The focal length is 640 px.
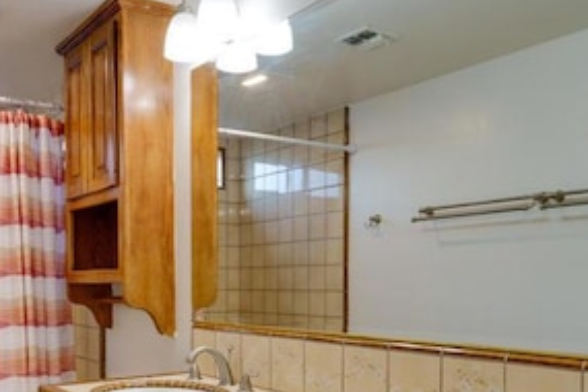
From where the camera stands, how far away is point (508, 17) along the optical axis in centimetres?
141

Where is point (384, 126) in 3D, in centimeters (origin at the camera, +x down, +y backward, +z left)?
(-16, -166, -22)

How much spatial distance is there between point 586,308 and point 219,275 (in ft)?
4.14

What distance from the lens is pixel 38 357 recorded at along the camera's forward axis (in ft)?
8.58

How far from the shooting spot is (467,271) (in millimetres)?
1414

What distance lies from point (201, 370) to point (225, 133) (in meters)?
0.82

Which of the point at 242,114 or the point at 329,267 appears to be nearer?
the point at 329,267

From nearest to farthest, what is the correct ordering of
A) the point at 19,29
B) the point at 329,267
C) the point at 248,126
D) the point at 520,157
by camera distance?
the point at 520,157 → the point at 329,267 → the point at 248,126 → the point at 19,29

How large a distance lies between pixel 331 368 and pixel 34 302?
5.13ft

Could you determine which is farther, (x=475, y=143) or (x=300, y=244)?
(x=300, y=244)

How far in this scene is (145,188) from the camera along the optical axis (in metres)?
2.28

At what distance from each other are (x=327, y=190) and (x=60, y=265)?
1.53 metres

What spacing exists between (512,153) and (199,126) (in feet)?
4.04

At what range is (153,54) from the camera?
2401 millimetres

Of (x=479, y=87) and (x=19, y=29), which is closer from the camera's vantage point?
(x=479, y=87)

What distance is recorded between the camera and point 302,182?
6.22ft

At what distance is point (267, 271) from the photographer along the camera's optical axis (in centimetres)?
201

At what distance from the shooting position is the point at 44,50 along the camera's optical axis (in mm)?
2870

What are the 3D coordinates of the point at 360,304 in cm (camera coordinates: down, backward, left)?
(29, -165, -17)

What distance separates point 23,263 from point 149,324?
2.13ft

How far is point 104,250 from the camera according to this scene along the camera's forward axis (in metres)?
2.69

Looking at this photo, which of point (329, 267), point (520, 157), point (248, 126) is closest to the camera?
point (520, 157)

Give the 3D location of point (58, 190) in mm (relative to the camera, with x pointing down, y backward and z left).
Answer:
(-18, -2818, 1059)
